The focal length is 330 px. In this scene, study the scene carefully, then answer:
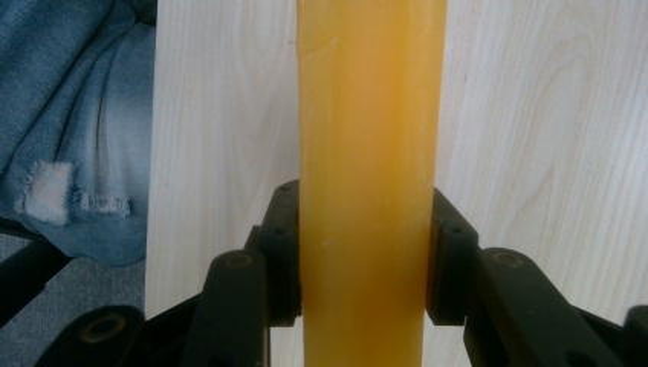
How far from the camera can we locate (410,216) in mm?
69

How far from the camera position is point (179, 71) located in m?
0.19

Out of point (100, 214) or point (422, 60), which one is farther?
point (100, 214)

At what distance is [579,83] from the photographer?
8.25 inches

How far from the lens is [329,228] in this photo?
6.9cm

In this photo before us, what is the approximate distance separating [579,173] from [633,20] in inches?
3.75

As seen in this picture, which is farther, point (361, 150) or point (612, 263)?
point (612, 263)

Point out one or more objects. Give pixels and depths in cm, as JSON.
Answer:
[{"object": "block", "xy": [367, 184], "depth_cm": 6.7}]

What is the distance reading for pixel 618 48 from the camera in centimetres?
20.6

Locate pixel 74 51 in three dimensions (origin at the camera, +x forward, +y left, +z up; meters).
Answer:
(0.213, 0.161, 0.085)

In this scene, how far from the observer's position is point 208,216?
8.26 inches

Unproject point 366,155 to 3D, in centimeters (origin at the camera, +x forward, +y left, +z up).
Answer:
(6.5, -0.8, 0.5)

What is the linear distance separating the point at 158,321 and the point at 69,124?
217mm

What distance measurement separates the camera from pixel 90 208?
21.8cm

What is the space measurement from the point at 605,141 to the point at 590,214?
5.1 centimetres

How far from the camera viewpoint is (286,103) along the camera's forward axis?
0.19 m

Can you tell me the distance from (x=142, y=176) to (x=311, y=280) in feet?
0.64

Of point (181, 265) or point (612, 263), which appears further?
point (612, 263)
